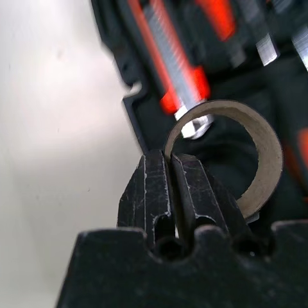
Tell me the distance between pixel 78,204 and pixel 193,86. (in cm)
The distance of pixel 78,204 from pixel 193,86 is about 9.9 cm.
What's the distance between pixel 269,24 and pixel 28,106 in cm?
Pixel 28,106 lies at a distance from pixel 269,24 of about 15.8 cm.
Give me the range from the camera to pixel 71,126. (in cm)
The distance between the lens and pixel 71,126 is 16.4 cm.
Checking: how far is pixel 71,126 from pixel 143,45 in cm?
Measured point to point, pixel 71,126 and pixel 143,45 are 6.8 cm apart.
